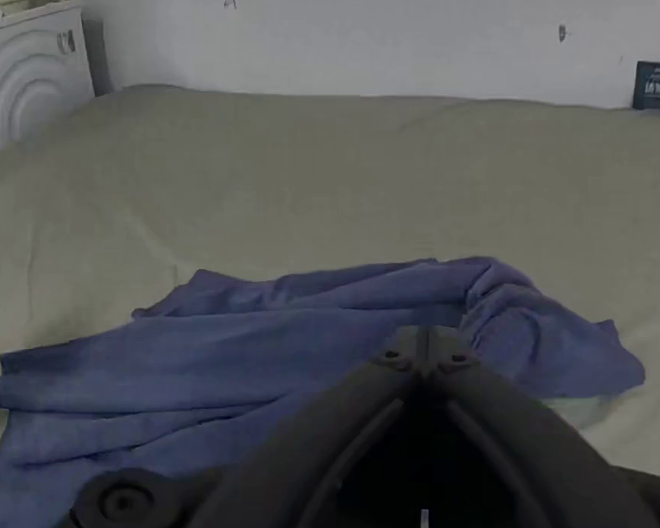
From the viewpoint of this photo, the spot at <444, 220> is 55 centimeters away.
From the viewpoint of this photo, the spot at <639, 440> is 27 centimeters away.
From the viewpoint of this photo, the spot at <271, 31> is 114 centimeters away.
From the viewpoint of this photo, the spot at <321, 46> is 111 centimeters away.
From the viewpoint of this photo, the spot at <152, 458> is 31 centimeters away.
